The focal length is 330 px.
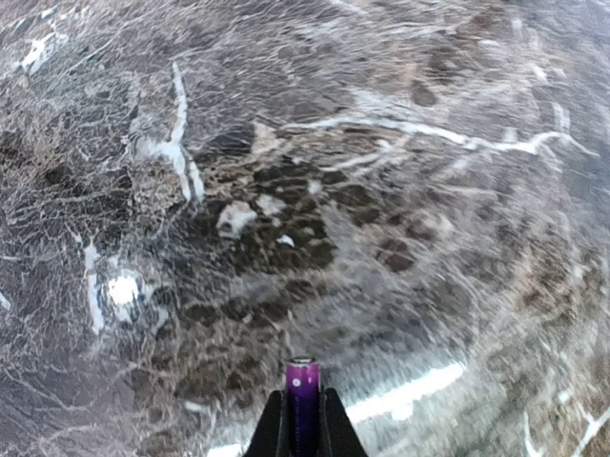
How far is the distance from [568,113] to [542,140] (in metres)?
0.049

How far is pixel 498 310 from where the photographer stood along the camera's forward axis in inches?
5.54

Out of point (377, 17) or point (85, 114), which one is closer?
point (85, 114)

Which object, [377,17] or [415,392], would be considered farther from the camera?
[377,17]

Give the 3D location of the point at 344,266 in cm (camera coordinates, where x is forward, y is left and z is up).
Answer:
(13.4, -2.0, -1.5)

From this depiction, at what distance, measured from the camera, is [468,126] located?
0.496ft

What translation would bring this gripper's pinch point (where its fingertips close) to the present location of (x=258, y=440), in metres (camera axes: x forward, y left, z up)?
(-0.028, 0.011, 0.005)

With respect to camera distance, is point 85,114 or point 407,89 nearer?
point 85,114

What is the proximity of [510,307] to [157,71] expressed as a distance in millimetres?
213

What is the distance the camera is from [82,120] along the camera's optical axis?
12.8cm

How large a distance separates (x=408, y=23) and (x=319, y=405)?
19.3 cm

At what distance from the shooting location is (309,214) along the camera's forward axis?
135 mm

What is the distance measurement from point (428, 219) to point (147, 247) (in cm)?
12.4

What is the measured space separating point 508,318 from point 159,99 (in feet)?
0.666

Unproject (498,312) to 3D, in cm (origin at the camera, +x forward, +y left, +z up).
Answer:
(14.0, -10.2, -4.2)

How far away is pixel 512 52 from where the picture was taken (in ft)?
0.543

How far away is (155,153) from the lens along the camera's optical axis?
0.131 m

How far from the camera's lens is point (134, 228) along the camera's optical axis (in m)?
0.126

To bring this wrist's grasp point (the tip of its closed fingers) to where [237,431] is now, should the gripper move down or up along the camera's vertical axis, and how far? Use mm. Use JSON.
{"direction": "down", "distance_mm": 33}

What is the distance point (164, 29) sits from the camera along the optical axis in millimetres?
139

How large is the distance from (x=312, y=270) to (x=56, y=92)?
158 mm

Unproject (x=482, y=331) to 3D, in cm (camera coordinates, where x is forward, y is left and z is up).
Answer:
(13.8, -9.2, -5.0)

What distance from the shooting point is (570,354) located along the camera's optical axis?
14.4cm

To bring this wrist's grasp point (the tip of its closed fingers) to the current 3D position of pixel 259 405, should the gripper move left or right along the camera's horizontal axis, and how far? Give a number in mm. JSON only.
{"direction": "left", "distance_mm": 18}

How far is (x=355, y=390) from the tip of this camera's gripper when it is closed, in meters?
0.045
